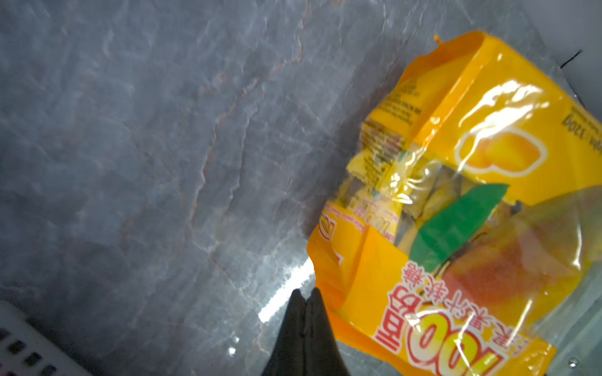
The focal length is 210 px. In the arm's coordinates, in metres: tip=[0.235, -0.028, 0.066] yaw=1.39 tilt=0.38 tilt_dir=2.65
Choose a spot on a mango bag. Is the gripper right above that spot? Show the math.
Mango bag: at (456, 238)
Spot straight below the gripper: (293, 250)
Gap right in the picture ≈ 0.075 m
Gap up in the picture ≈ 0.026 m
Picture right, in the arm's axes = (cos(yaw), sin(yaw)) = (cos(1.39), sin(1.39)) = (0.180, 0.984)
Picture up, in the arm's axes = (-sin(yaw), cos(yaw)) = (-0.984, 0.180)
Move = gap right · picture right + gap up · picture up = 0.075 · (0.180, 0.984) + 0.026 · (-0.984, 0.180) = (-0.012, 0.078) m
New position = tip + move = (0.235, -0.028) + (-0.012, 0.078) = (0.223, 0.050) m
Distance to move = √((-0.012)² + 0.078²) = 0.079 m
Lined up (within 0.02 m)? 0.079 ≥ 0.02, so no
